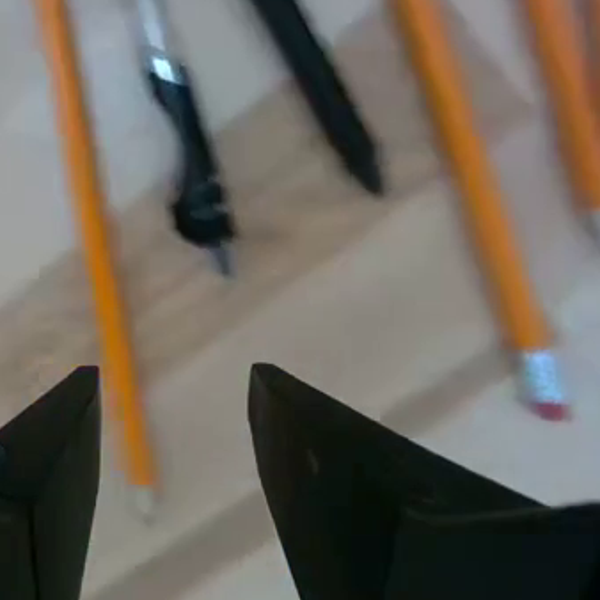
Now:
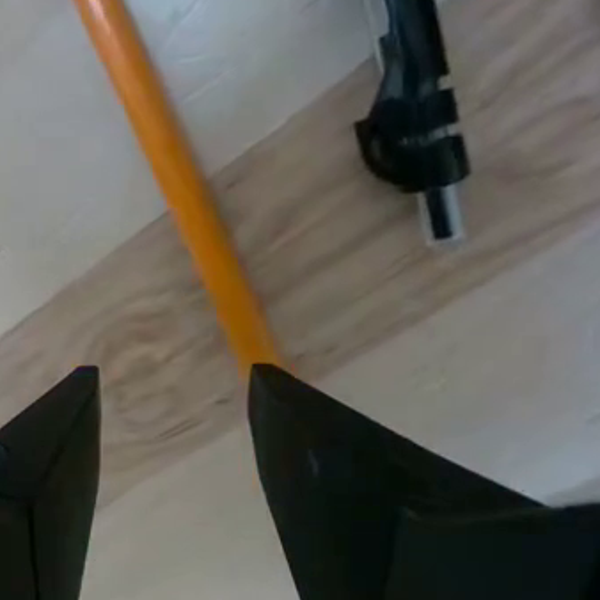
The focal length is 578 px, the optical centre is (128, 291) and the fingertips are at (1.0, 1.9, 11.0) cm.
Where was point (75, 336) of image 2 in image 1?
out of view
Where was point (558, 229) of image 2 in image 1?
[298, 272]
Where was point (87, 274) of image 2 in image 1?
[2, 301]
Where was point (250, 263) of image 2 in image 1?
[124, 291]
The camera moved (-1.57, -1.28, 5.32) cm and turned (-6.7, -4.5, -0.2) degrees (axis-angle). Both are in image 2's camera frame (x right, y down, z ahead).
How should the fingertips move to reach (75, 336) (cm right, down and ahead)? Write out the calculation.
Match in image 1: out of view, so can't triangulate
Depth by eye ≈ 12.8 cm
Right of the camera = (x − centre x) × depth ÷ focal length = (75 − 128) × 12.8 ÷ 578 = -1.2 cm
Down from the camera = (y − centre y) × depth ÷ focal length = (336 − 291) × 12.8 ÷ 578 = 1.0 cm
Offset = (right, down, depth) − fingertips = (-1.2, 1.0, 12.8) − (1.0, 1.9, 11.0) = (-2.2, -0.9, 1.8) cm
Would closing now pinch that exact spot? no
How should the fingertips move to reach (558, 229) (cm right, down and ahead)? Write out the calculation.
Match in image 1: (298, 272)
Lens distortion: small
With the camera's turn undone = (298, 272) rotated by (6.7, 4.5, 0.2) degrees = (351, 203)
Shift in x = 351 − 558 = -207 px
Pixels from centre = 351 − 128 = 223 px
Depth = (focal length × move right − pixels from centre × move ahead) ÷ shift = (578 × (-1.57) − 223 × 5.32) ÷ (-207) = (-907.46 − 1186.36) ÷ (-207) = -2093.82 ÷ (-207) = 10.1 cm
Right of the camera = (x − centre x) × depth ÷ focal length = (558 − 128) × 10.1 ÷ 578 = 7.5 cm
Down from the camera = (y − centre y) × depth ÷ focal length = (229 − 291) × 10.1 ÷ 578 = -1.1 cm
Offset = (right, down, depth) − fingertips = (7.5, -1.1, 10.1) − (1.0, 1.9, 11.0) = (6.5, -3.0, -0.9) cm
Would closing now pinch that exact spot? no
